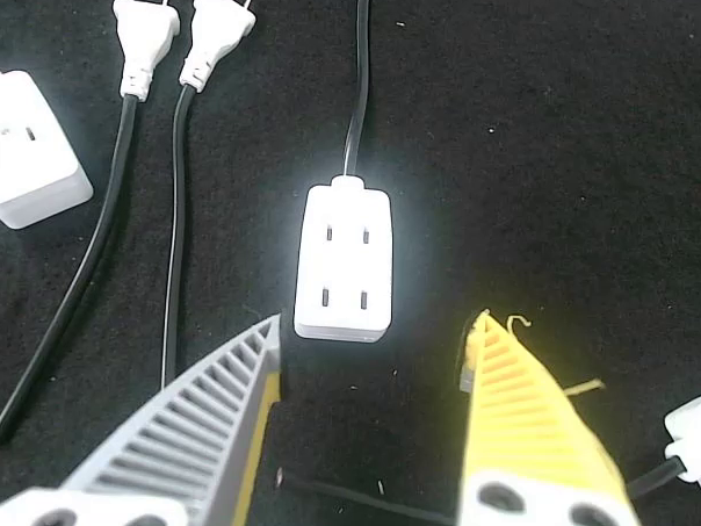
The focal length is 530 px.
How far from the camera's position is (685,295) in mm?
207

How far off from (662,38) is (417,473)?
253 millimetres

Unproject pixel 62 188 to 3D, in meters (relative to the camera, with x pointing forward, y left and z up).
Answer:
(0.164, 0.091, 0.023)

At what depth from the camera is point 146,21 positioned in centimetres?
20.0

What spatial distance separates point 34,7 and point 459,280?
19.8 centimetres

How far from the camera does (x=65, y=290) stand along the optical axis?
0.170 m

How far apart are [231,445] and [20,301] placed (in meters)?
0.121

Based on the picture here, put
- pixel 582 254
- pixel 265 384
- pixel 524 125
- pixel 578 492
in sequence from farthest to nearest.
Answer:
1. pixel 524 125
2. pixel 582 254
3. pixel 265 384
4. pixel 578 492

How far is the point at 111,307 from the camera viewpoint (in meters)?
0.173

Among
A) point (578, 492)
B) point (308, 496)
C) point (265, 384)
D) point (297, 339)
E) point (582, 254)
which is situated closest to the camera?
point (578, 492)

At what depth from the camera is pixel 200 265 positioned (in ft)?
0.599

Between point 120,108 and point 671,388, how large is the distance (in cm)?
22.5

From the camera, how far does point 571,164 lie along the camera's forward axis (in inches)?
9.06

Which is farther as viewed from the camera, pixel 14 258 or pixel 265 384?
pixel 14 258

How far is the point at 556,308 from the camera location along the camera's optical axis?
0.650ft

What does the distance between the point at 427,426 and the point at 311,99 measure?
0.442 ft

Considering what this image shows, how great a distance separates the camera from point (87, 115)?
0.194 meters

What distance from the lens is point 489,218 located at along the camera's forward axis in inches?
8.36

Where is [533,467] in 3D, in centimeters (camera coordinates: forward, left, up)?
(8.8, -3.0, -3.3)

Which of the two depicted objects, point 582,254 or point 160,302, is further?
point 582,254

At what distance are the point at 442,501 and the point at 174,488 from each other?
11.1cm

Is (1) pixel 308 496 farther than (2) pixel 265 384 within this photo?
Yes

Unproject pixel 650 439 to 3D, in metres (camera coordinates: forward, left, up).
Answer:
(0.181, -0.100, -0.059)
